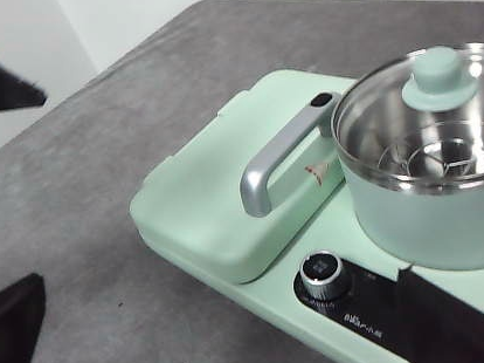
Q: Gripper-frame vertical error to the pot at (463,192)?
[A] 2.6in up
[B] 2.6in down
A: B
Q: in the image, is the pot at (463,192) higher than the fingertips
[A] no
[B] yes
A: B
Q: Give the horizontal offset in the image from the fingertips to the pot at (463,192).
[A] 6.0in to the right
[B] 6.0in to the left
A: A
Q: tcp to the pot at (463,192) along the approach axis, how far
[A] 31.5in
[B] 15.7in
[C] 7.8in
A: C
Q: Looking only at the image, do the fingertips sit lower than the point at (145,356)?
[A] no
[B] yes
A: A
